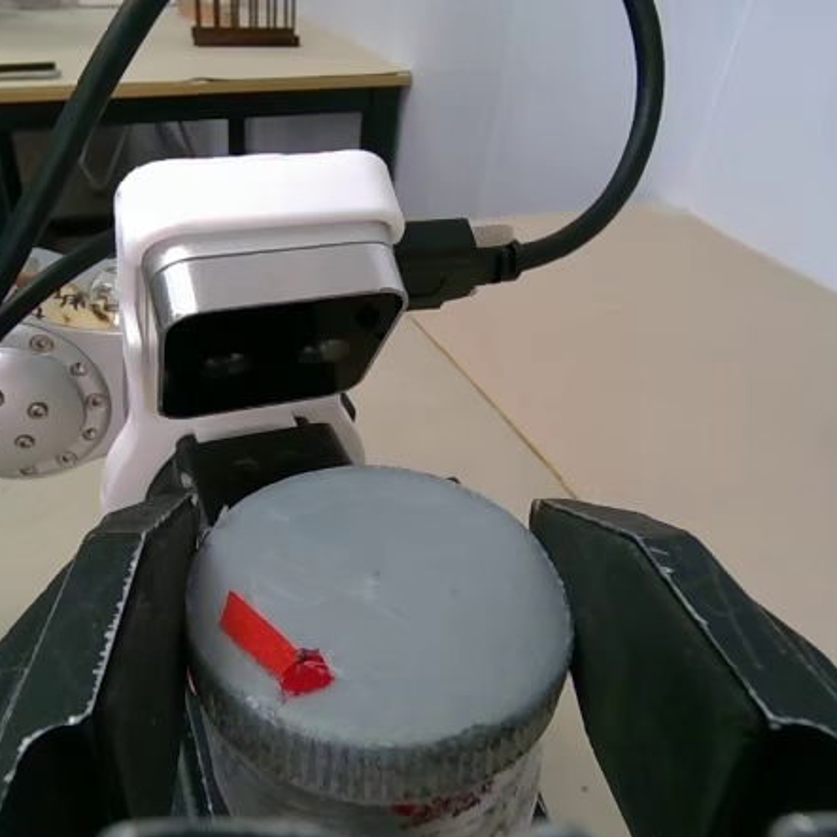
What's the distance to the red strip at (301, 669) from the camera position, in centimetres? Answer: 8.0
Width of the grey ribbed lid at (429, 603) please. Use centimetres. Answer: 4.3
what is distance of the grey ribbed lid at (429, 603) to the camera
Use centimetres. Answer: 8.6
